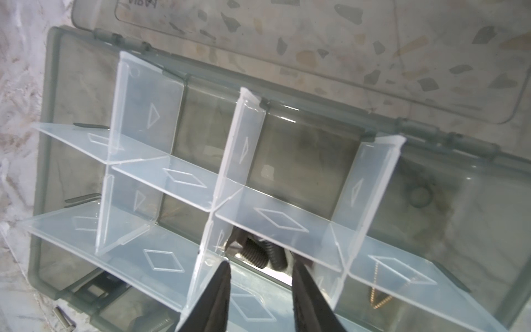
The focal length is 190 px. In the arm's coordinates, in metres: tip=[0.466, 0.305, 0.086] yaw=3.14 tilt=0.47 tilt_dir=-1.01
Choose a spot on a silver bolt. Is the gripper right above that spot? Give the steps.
Silver bolt: pixel (58, 311)
Where the gripper would land: (278, 225)
Offset right in the picture: about -0.278 m
Offset up in the picture: about -0.130 m
Picture right, in the arm's axes = (cos(yaw), sin(yaw)) = (cos(3.14), sin(3.14)) = (-1.000, 0.002)
Picture up, in the arm's axes = (-sin(yaw), cos(yaw)) = (-0.002, -1.000)
Move = offset right * picture right + offset up * picture up = -0.278 * (-1.000, 0.002) + (-0.130) * (-0.002, -1.000) = (0.278, 0.129) m
Target = tip + move = (0.466, 0.305) + (0.278, 0.129) = (0.744, 0.434) m
Length of the move = sqrt(0.278^2 + 0.129^2) = 0.306 m
Lined up (within 0.02 m)? 0.306 >= 0.02, so no
